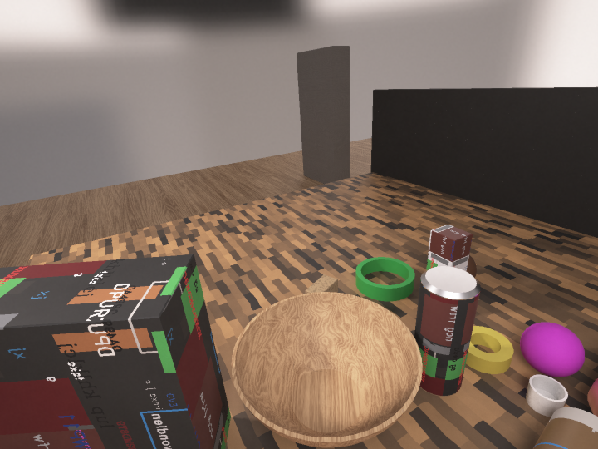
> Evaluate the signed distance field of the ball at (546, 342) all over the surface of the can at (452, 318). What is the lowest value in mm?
approximately 72 mm
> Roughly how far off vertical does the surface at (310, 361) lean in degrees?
approximately 43°
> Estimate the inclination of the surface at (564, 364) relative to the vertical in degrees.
approximately 11°
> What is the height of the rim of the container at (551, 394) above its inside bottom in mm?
approximately 17 mm
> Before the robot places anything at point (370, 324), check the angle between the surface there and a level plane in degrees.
approximately 59°
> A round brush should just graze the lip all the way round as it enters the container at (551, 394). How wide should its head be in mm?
approximately 27 mm
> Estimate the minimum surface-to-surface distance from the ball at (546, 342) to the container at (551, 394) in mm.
approximately 10 mm
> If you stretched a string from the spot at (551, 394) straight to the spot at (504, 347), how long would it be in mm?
approximately 57 mm
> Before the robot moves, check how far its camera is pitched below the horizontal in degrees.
approximately 24°
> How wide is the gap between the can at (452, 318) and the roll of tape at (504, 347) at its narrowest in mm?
approximately 20 mm
